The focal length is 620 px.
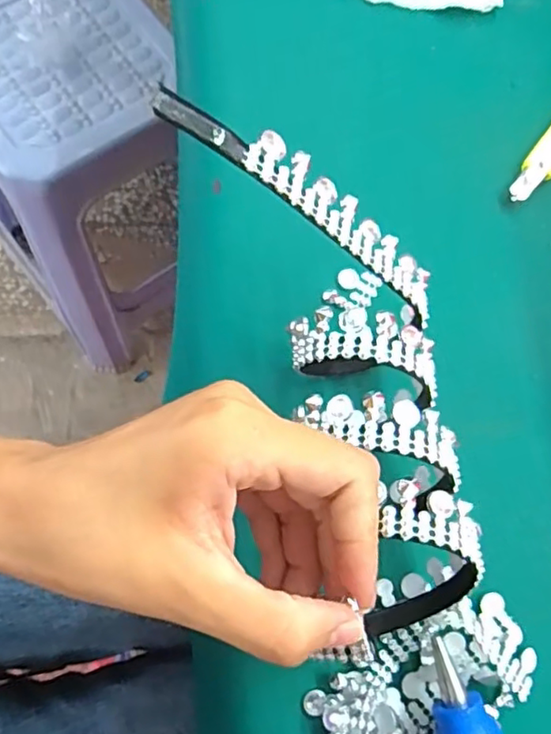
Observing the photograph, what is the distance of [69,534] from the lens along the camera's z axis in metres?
0.168

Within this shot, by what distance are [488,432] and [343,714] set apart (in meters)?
0.132

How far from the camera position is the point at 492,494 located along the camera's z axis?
259 mm

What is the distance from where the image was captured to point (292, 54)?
342 mm

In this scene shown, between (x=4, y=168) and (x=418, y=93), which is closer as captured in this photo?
(x=418, y=93)

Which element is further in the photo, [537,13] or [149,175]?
[149,175]

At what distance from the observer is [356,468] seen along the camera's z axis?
0.170 metres

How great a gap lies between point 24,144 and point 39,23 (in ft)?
0.512

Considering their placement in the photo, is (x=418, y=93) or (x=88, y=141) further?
(x=88, y=141)

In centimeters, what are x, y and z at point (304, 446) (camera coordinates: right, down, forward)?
(0.8, 2.2, 16.8)

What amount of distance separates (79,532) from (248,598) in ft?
0.162

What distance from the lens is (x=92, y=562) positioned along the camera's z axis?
16.6 cm

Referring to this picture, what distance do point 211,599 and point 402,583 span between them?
11.4cm

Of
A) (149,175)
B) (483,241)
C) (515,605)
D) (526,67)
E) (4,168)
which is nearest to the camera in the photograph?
(515,605)

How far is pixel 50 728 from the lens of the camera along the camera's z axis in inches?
14.18

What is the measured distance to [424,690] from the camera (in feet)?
0.775

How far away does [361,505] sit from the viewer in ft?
0.563

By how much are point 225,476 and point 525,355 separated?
0.179m

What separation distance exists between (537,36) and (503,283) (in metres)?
0.146

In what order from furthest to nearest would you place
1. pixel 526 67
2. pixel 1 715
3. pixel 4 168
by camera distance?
1. pixel 4 168
2. pixel 1 715
3. pixel 526 67

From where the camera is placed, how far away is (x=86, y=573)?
16.6 cm

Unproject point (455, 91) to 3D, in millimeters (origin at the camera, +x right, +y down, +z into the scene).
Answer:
(94, -142, 327)

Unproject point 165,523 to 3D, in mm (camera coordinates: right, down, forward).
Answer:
(-29, 42, 165)
